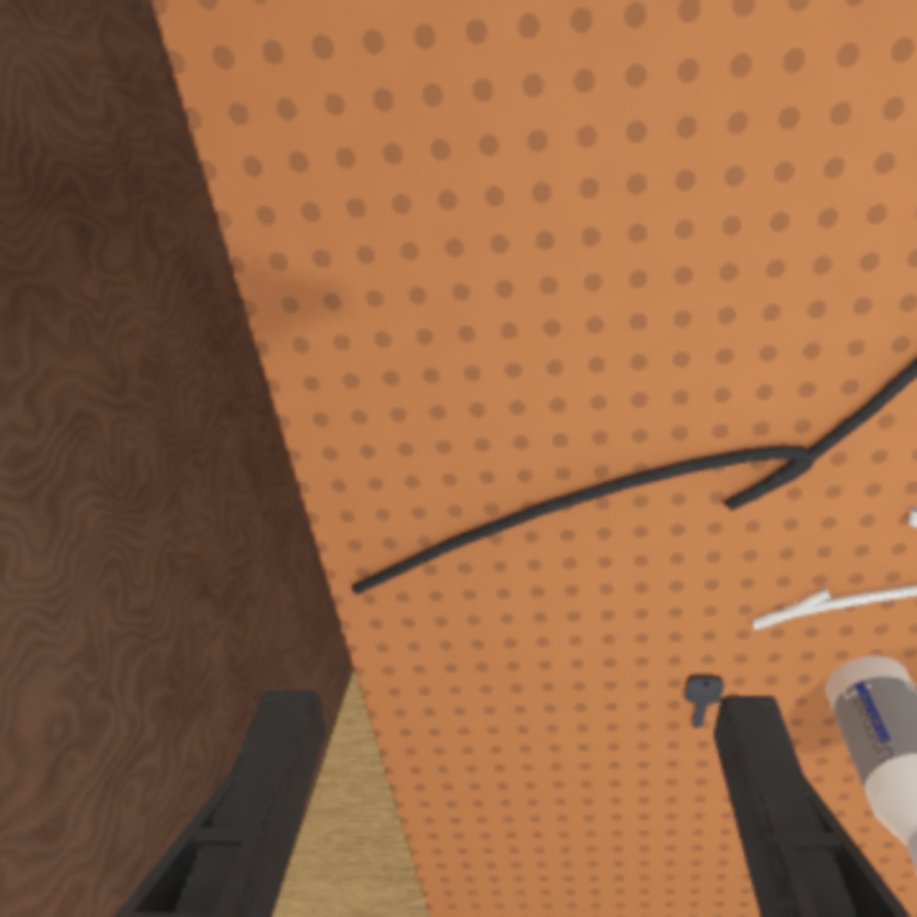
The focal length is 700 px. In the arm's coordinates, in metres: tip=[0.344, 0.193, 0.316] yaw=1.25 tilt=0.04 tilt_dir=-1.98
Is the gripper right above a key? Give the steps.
Key: pixel (701, 694)
Going straight down, the gripper lands at: (546, 292)
Offset right in the picture: about 0.098 m
Offset up in the picture: about -0.238 m
Picture right, in the arm's axes = (cos(yaw), sin(yaw)) = (cos(1.25), sin(1.25)) = (0.315, 0.949)
Picture up, in the arm's axes = (-sin(yaw), cos(yaw)) = (-0.949, 0.315)
Move = offset right * picture right + offset up * picture up = 0.098 * (0.315, 0.949) + (-0.238) * (-0.949, 0.315) = (0.257, 0.018) m
Target = tip + move = (0.344, 0.193) + (0.257, 0.018) = (0.601, 0.211) m
Distance to move = sqrt(0.257^2 + 0.018^2) = 0.258 m
Lined up (within 0.02 m)? 0.258 >= 0.02, so no
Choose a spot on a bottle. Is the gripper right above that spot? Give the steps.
Bottle: pixel (908, 767)
Going straight down, the gripper lands at: (546, 292)
Offset right in the picture: about 0.183 m
Offset up in the picture: about -0.208 m
Picture right, in the arm's axes = (cos(yaw), sin(yaw)) = (cos(1.25), sin(1.25)) = (0.315, 0.949)
Picture up, in the arm's axes = (-sin(yaw), cos(yaw)) = (-0.949, 0.315)
Move = offset right * picture right + offset up * picture up = 0.183 * (0.315, 0.949) + (-0.208) * (-0.949, 0.315) = (0.255, 0.108) m
Target = tip + move = (0.344, 0.193) + (0.255, 0.108) = (0.599, 0.301) m
Distance to move = sqrt(0.255^2 + 0.108^2) = 0.277 m
Lined up (within 0.02 m)? 0.277 >= 0.02, so no
